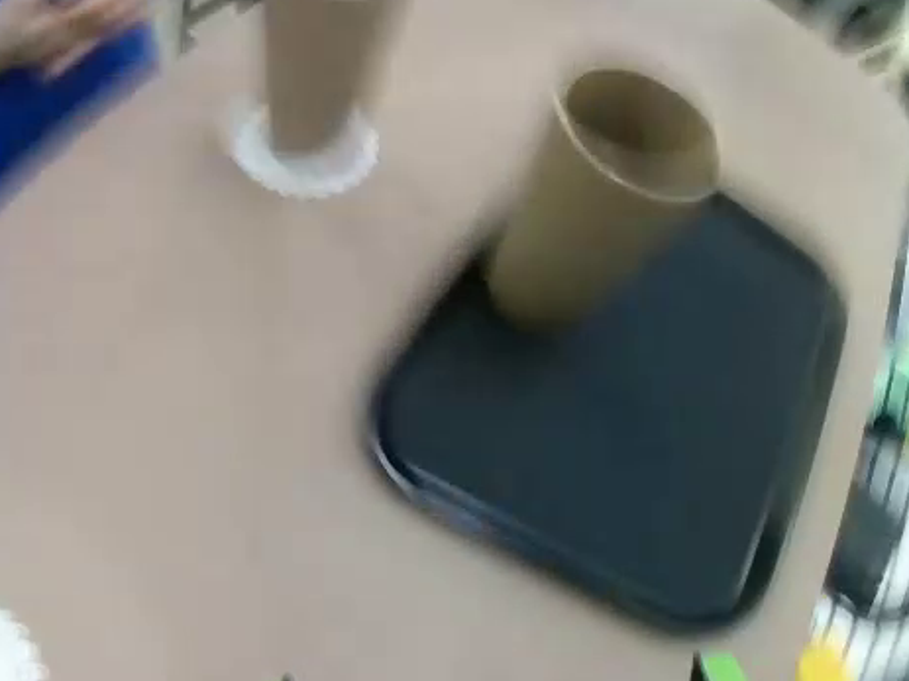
(1) Estimate the cup @ (619, 183)'s real width, not how big it looks in the image.
Solution: Approx. 7.0 cm
(2) I'd like the distance from the camera to the black tray.
Solution: Approx. 41.2 cm
(3) What depth does the camera see the cup @ (619, 183) at?
Solution: Approx. 28.2 cm
(4) Next, the distance between the black tray @ (627, 448) and the cup @ (619, 183).
Solution: Approx. 17.2 cm
